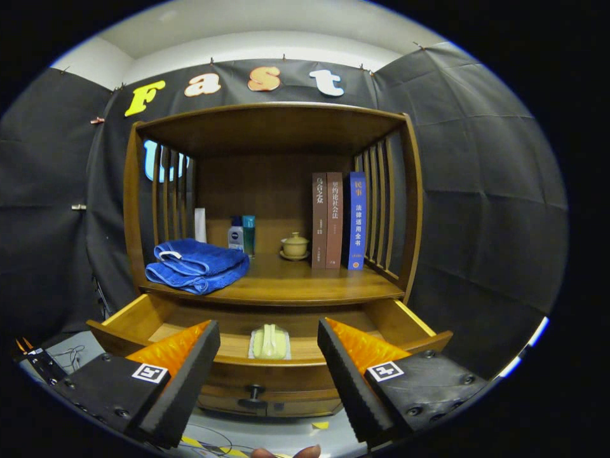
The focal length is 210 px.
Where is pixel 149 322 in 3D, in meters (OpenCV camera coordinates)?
(-0.292, 0.210, 0.279)

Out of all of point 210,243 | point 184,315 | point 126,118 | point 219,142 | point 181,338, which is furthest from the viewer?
point 126,118

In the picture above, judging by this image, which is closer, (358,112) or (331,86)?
(358,112)

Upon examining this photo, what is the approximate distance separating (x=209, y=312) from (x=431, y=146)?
1.128 m

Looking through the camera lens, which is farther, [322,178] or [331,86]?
[331,86]

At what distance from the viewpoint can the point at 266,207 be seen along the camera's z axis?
645mm

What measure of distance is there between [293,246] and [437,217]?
2.199 ft

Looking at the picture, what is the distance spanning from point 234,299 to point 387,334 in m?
0.293

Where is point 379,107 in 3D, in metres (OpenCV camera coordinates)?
(0.503, -0.854, 1.024)

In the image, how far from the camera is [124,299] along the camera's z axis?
87.1cm

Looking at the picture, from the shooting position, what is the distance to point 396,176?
0.912 m

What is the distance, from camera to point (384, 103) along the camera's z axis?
0.984 m

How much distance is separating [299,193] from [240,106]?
390 millimetres

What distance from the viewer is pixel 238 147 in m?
0.513

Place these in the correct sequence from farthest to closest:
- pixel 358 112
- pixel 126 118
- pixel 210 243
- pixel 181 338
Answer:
pixel 126 118 > pixel 210 243 > pixel 358 112 > pixel 181 338

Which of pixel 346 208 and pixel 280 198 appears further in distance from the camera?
pixel 280 198

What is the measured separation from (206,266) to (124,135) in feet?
4.123

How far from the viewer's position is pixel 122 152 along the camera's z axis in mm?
792

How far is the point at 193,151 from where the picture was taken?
0.491m

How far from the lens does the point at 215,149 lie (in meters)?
0.505

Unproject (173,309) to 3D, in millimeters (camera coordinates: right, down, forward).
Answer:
(-301, 217, 381)

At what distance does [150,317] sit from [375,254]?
1.811 feet

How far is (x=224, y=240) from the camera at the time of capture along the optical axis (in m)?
0.644
